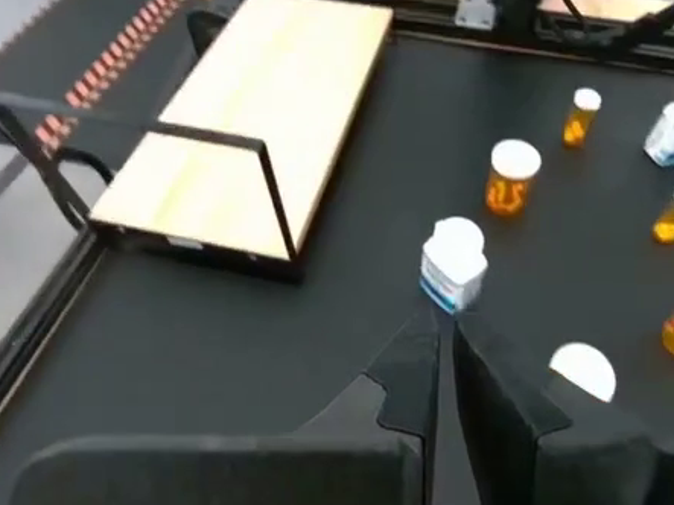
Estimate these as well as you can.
Operator: Is the white cap at 518,160 less than 0.7 meters from the gripper's fingertips?
Robot: Yes.
Operator: Is the white bottle at 452,259 less than 0.43 meters from the gripper's fingertips?
Robot: Yes.
